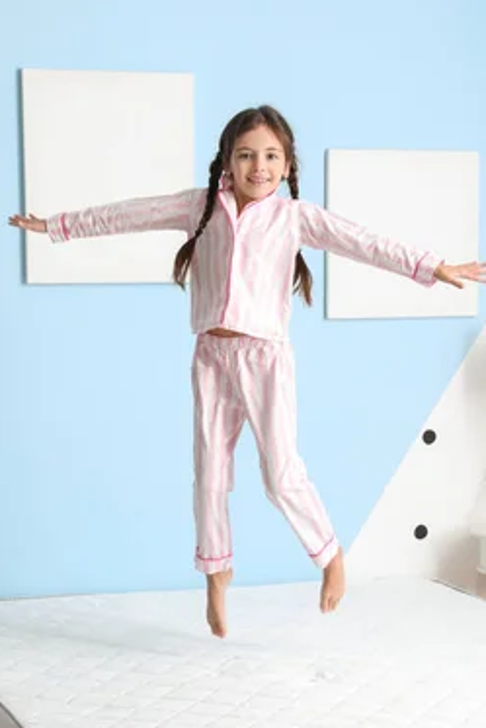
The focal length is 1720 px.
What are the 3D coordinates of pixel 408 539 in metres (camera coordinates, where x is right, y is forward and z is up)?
(0.48, 4.96, -0.51)

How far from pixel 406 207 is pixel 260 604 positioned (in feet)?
3.98

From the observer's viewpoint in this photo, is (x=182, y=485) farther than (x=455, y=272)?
Yes

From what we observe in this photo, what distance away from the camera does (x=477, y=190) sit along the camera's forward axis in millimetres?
4920

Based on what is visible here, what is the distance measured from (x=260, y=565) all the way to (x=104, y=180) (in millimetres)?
1157

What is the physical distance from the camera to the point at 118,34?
4554 mm

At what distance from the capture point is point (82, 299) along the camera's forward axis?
4574 millimetres

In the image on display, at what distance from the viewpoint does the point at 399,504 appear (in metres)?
4.94

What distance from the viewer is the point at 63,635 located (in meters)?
4.08

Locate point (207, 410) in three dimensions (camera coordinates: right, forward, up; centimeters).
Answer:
(-8, 374, -10)

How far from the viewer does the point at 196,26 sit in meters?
4.63

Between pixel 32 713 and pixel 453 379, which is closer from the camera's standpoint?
pixel 32 713

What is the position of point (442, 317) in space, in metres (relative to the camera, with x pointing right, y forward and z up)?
(0.57, 4.94, 0.13)

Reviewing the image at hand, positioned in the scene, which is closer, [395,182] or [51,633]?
[51,633]

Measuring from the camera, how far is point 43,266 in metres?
4.51

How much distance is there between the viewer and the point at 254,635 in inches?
160

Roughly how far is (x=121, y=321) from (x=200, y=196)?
998mm

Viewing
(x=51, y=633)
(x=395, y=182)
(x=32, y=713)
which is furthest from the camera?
(x=395, y=182)

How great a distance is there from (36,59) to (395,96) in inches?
40.5

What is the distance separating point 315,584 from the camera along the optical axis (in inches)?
187

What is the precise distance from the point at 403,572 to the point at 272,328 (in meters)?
1.54

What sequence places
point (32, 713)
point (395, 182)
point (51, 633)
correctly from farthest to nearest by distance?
point (395, 182) → point (51, 633) → point (32, 713)

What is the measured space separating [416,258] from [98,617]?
133 cm
